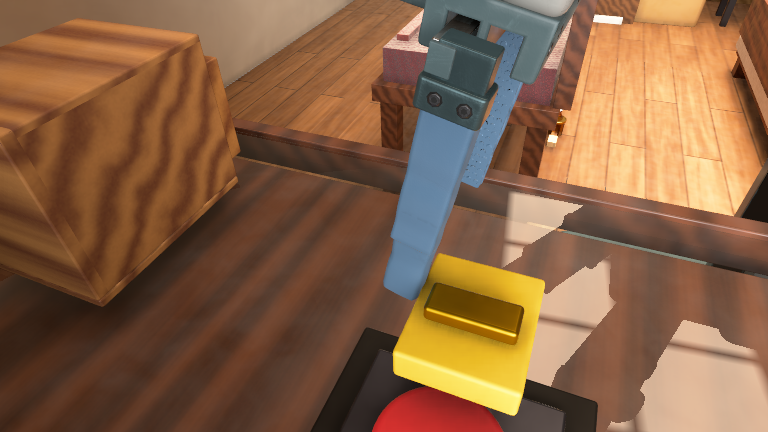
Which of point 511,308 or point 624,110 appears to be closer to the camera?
point 511,308

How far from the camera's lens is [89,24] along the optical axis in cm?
42.7

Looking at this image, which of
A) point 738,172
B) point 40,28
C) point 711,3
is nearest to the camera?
point 40,28

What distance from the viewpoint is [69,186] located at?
1.063 ft

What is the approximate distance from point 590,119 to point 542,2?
7.522 feet

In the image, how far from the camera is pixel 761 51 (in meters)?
2.02

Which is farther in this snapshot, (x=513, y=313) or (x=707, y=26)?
(x=707, y=26)

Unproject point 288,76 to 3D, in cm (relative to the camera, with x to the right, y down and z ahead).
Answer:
(-53.1, -77.6, 264.7)

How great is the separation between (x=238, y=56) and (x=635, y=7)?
8.234 ft

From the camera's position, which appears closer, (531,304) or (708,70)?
(531,304)

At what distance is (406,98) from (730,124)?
5.252 feet

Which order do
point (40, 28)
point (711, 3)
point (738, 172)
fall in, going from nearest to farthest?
point (40, 28)
point (738, 172)
point (711, 3)

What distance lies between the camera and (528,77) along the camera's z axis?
0.457 ft

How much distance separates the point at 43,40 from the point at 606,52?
9.787 feet

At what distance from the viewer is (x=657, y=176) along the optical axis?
184.2cm

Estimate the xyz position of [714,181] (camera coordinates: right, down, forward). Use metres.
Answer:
(1.255, -0.131, 1.808)

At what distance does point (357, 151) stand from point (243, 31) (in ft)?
7.81

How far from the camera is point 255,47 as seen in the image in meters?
2.72

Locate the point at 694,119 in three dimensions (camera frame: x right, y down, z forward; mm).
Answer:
(1414, -440, 2169)

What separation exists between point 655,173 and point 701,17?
82.09 inches

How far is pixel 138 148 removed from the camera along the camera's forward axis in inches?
14.57

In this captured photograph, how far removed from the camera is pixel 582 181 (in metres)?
1.83

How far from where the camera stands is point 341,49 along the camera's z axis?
293.4 centimetres
